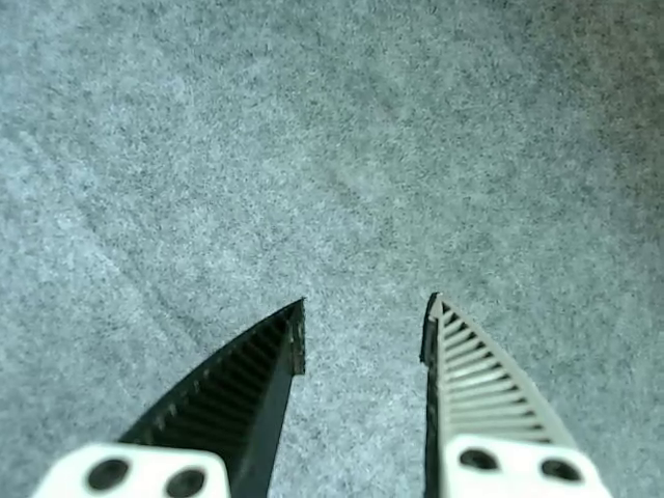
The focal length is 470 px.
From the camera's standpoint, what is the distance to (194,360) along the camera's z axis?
0.168m

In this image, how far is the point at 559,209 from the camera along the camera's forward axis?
205 mm

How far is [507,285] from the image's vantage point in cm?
20.0

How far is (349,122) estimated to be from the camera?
0.588ft

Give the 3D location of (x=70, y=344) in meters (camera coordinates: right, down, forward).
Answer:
(-0.087, 0.031, 0.158)

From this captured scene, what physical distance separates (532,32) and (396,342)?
0.141 metres

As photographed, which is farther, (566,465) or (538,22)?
(538,22)

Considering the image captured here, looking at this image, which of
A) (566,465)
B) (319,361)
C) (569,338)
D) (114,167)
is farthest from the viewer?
(569,338)

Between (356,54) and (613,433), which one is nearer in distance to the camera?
(356,54)

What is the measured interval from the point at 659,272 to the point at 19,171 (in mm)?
267

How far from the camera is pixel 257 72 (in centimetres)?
17.0

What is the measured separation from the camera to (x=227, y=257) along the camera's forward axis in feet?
0.556

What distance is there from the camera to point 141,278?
162 mm

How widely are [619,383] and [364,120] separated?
0.168 metres

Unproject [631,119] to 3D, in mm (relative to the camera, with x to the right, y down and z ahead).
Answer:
(135, -59, 212)

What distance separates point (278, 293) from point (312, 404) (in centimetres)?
4.5

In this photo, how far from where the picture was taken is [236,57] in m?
0.168

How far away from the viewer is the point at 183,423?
3.32 inches

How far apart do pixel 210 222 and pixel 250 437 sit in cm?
9.9

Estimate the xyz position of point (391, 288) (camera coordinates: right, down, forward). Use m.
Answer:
(0.024, 0.015, 0.186)

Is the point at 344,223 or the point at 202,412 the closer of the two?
the point at 202,412

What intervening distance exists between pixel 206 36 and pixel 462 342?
5.30 inches

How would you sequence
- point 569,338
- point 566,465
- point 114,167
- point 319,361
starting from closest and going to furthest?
1. point 566,465
2. point 114,167
3. point 319,361
4. point 569,338
